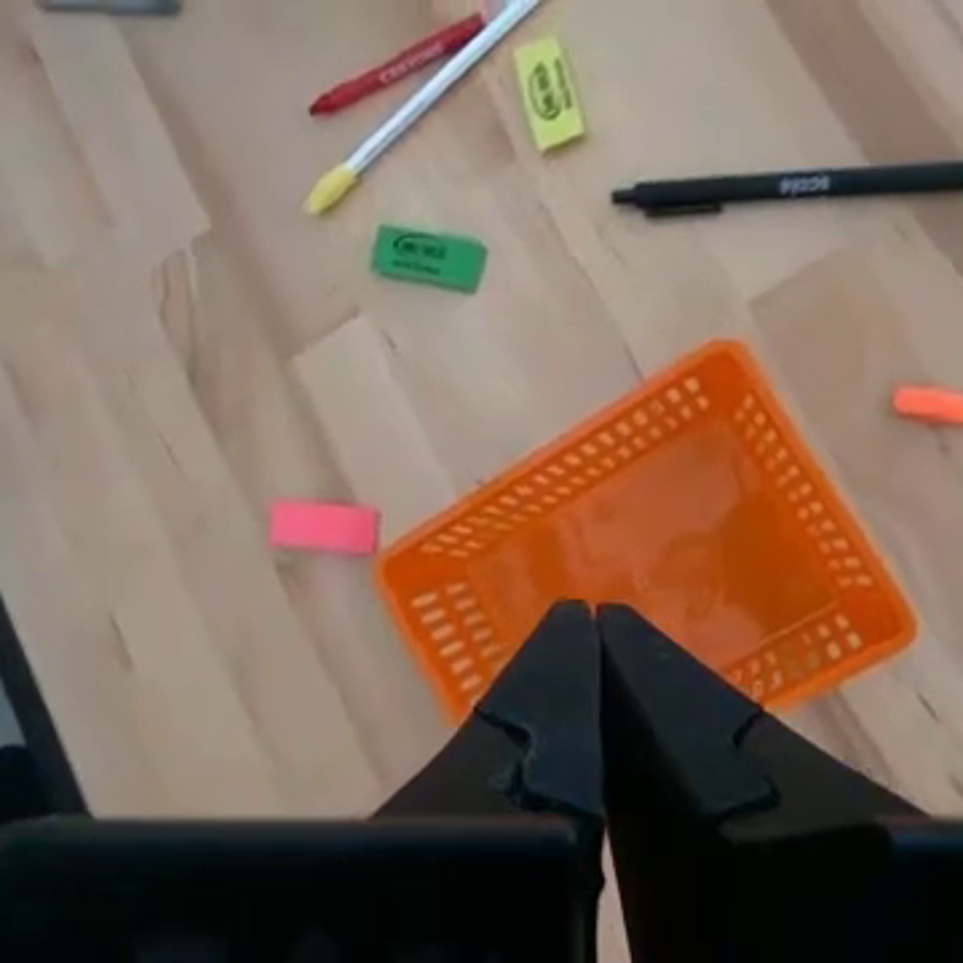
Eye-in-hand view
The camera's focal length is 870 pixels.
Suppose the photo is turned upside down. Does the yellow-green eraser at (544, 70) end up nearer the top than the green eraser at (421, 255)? no
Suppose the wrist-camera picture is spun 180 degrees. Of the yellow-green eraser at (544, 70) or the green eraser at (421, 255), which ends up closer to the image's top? the green eraser
